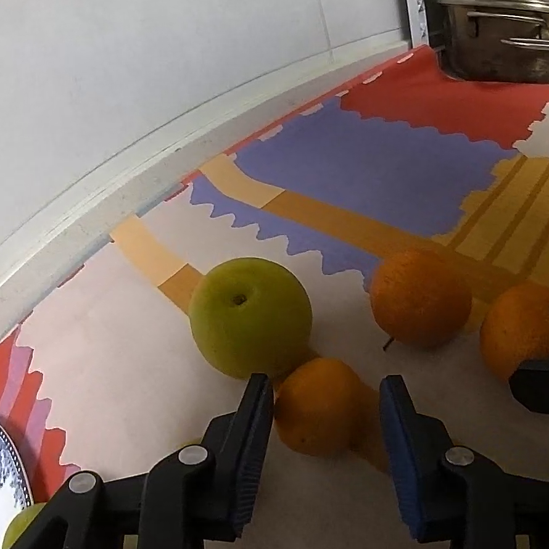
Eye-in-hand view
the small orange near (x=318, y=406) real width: 0.03 m.
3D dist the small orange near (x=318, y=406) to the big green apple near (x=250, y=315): 0.04 m.
